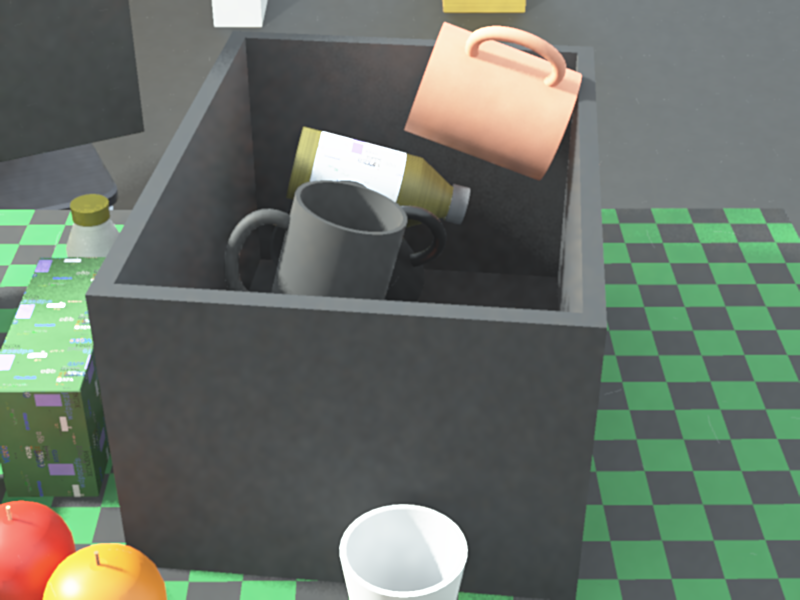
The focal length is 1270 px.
the spot at pixel (x=361, y=479) z-depth = 31.3 inches.
estimated 3D distance, the mug near (x=495, y=98) to the bottle near (x=377, y=174) = 4.3 inches.
closer to viewer the spot at pixel (x=166, y=489) vs the mug near (x=495, y=98) = The spot at pixel (x=166, y=489).
the box near (x=53, y=388) range from camera = 34.0 inches.
sensor-to-bottle near (x=377, y=174) distance = 38.6 inches.
camera-to-spot at pixel (x=338, y=388) distance = 29.8 inches.
the spot at pixel (x=329, y=306) range from camera = 28.7 inches.
